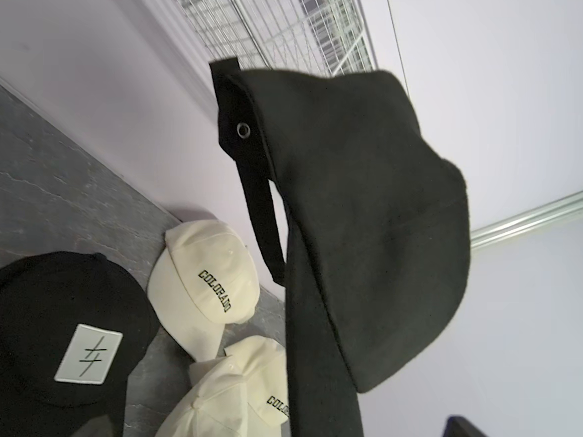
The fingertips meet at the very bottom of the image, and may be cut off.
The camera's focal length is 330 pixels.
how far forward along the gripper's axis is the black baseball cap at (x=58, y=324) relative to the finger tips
17.2 cm.
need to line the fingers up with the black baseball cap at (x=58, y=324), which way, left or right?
Left.
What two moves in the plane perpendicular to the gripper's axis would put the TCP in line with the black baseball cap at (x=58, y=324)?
18.5 cm left, 10.2 cm down.
